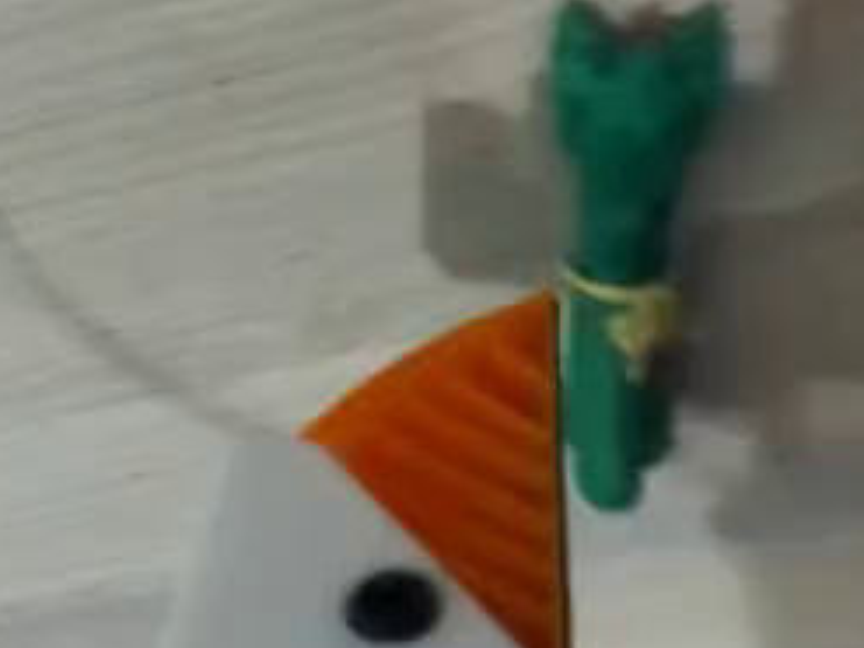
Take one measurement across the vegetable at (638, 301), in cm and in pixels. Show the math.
Actual size ≈ 9.8 cm
Edge pixels: (638, 12), (638, 495)
Size in pixels = 495 - 12 = 483 px
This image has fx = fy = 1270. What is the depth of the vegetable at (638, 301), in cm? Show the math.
Distance = focal length × actual size / size in pixels = 1270 × 9.8 / 483 = 25.8 cm
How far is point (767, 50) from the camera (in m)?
0.253
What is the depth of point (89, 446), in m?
0.306
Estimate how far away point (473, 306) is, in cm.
28.1
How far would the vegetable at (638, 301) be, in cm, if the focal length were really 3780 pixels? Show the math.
Distance = focal length × actual size / size in pixels = 3780 × 9.8 / 483 = 76.7 cm
